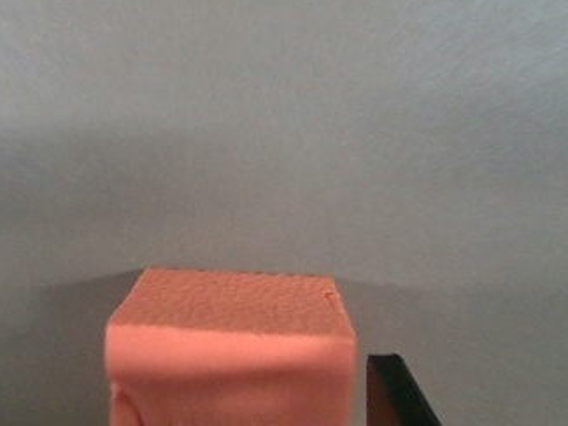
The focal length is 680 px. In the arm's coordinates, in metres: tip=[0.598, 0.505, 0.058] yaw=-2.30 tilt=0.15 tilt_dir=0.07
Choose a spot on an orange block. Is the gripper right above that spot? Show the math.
Orange block: at (230, 363)
Going straight down, the gripper lands at: (168, 367)
Offset right in the image ≈ 0.016 m
Offset up in the image ≈ 0.006 m
Image right, in the arm's axes = (cos(yaw), sin(yaw)) = (cos(-2.30), sin(-2.30)) = (-0.666, -0.746)
Image up, in the arm's axes = (-sin(yaw), cos(yaw)) = (0.746, -0.666)
Move = offset right × image right + offset up × image up = 0.016 × (-0.666, -0.746) + 0.006 × (0.746, -0.666) = (-0.006, -0.016) m
Goal = tip + move = (0.598, 0.505) + (-0.006, -0.016) = (0.592, 0.489) m
Length of the move = √((-0.006)² + (-0.016)²) = 0.017 m
Lined up (within 0.02 m)? 0.017 < 0.02, so yes
